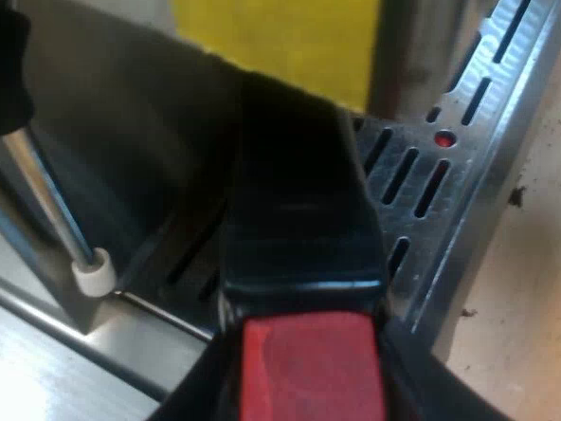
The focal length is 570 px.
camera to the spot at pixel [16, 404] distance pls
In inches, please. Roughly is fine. about 9 inches
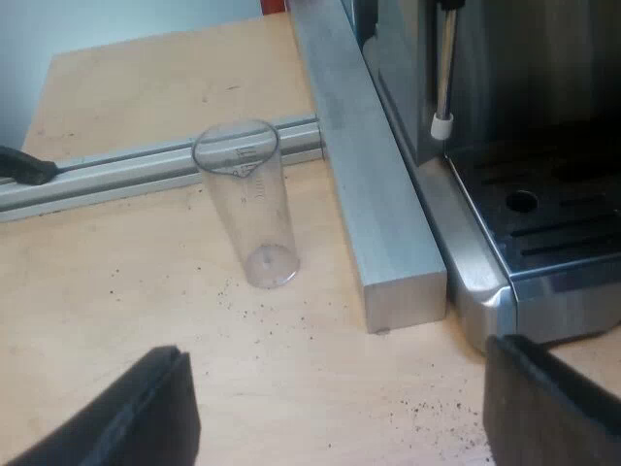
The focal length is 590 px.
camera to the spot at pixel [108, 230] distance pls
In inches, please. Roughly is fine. about 19 inches
